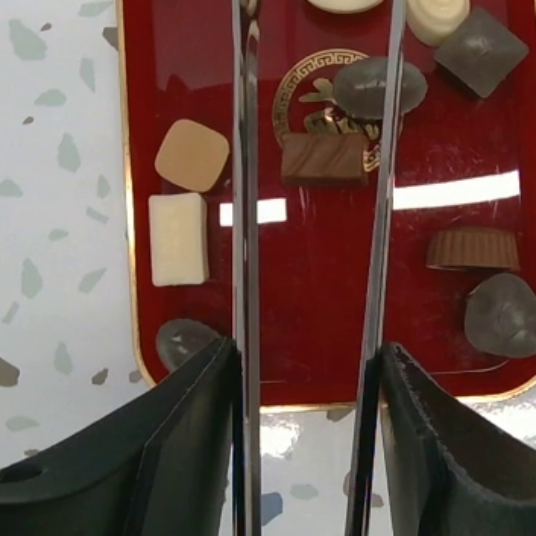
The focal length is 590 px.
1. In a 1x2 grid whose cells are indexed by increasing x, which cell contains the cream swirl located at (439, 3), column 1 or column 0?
column 1
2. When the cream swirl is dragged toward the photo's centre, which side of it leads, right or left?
left
